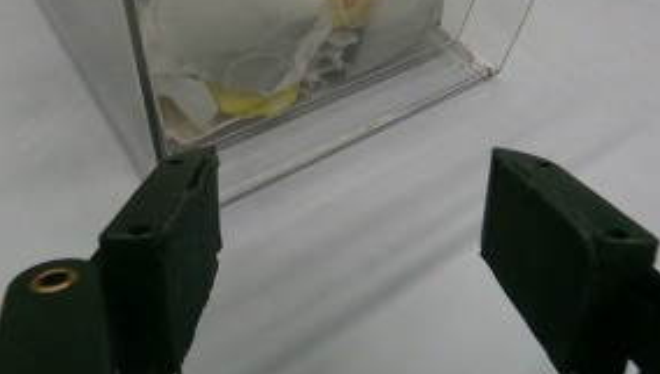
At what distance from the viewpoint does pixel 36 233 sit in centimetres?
15.4

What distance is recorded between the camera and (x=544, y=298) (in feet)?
0.267

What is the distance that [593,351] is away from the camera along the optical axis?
0.244 feet

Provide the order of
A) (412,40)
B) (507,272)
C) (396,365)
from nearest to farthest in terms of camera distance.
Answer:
(507,272) < (396,365) < (412,40)

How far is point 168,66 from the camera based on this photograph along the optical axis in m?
0.143

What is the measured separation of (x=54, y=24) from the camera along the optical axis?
209mm

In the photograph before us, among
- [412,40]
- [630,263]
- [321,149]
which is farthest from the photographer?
[412,40]

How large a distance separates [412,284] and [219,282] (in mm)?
60

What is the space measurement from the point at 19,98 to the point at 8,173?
36 millimetres

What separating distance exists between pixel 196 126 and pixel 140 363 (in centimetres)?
10.5

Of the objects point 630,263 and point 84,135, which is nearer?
point 630,263

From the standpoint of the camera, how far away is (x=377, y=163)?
189mm

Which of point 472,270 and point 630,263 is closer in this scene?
point 630,263

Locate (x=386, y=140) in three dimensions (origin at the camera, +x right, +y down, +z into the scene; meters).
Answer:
(0.022, -0.018, 0.197)

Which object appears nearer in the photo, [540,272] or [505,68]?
[540,272]

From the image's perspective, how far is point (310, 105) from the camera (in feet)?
0.659

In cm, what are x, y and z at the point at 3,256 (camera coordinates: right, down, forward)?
(-9.9, 2.1, 14.8)

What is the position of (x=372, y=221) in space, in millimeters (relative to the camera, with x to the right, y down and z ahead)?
(14, 12, 173)

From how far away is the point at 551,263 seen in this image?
3.12 inches

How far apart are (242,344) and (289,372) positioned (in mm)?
15

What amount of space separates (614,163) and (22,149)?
0.224m

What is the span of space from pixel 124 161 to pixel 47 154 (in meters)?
0.027

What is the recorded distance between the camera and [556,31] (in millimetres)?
260
